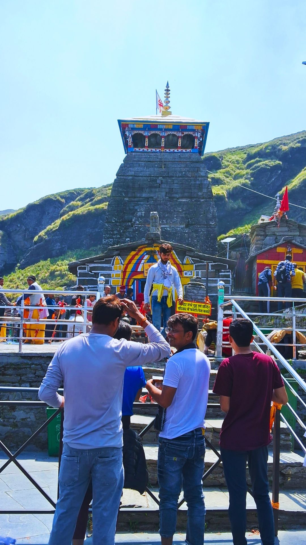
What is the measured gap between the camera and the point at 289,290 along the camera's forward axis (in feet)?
41.1

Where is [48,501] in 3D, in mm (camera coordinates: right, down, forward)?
(-884, 1943, 3936)

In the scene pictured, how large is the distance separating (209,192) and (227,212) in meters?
31.7

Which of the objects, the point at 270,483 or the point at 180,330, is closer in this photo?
the point at 180,330

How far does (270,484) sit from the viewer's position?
5.28m

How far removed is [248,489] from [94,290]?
13.8 meters

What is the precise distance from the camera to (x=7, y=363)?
26.7 ft

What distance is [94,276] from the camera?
17906 millimetres

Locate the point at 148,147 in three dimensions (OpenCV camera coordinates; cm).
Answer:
(-27, -716, 2653)

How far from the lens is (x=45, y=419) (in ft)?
25.5

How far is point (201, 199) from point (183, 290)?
939 centimetres

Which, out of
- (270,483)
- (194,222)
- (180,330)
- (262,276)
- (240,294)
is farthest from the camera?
(194,222)

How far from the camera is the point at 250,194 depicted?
5803 centimetres

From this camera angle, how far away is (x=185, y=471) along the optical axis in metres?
3.38

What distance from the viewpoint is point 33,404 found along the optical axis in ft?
13.2

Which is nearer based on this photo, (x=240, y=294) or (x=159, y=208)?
(x=240, y=294)

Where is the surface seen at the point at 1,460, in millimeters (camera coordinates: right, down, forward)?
(-2203, 2721, 6730)

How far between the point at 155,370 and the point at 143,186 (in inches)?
772

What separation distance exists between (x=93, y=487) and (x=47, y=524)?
1730 mm

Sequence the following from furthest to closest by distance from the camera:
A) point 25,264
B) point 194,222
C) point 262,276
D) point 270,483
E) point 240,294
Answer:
point 25,264 > point 194,222 > point 240,294 > point 262,276 > point 270,483

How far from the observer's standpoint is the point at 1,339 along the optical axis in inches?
348

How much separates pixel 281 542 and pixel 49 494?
2636 mm
